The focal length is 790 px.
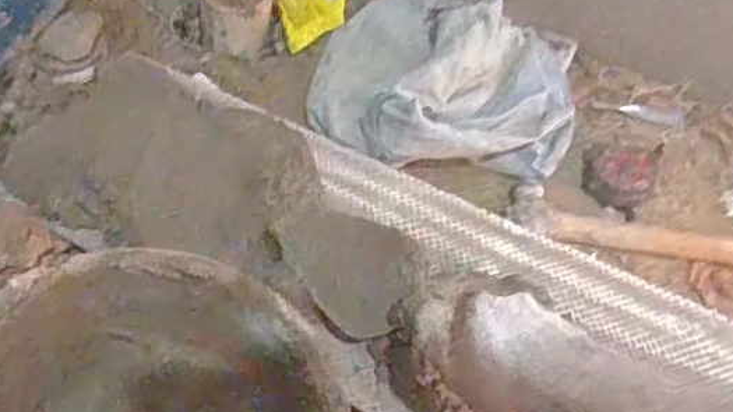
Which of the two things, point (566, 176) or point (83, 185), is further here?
point (566, 176)

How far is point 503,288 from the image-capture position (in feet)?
2.306

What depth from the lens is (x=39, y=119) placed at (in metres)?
0.832

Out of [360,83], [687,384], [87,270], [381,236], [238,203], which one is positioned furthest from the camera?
[360,83]

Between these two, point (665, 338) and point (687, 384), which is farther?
point (665, 338)

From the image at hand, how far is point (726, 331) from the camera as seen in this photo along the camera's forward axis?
0.706m

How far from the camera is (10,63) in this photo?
2.758 feet

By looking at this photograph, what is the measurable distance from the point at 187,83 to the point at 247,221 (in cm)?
20.3

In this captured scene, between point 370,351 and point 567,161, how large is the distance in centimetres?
33.3

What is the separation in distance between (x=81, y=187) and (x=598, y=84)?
59.3 centimetres

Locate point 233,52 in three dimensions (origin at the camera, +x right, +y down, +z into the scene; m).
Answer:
(-0.163, -0.189, 0.961)

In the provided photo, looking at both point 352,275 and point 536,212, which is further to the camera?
point 536,212

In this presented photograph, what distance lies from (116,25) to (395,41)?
340 mm

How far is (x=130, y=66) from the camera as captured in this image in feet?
2.872

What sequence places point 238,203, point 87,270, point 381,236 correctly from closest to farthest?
point 87,270
point 381,236
point 238,203

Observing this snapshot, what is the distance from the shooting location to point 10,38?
0.811 meters

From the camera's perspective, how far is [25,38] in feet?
2.775

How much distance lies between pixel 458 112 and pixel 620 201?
0.607 ft

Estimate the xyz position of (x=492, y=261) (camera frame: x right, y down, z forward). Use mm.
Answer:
(115, 51, 742)

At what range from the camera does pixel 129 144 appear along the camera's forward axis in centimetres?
80.9

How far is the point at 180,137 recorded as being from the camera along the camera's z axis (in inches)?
31.92

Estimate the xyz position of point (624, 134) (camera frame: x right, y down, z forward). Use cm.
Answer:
(28.3, -7.9, 89.2)

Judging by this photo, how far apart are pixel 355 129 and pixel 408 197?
0.103 m
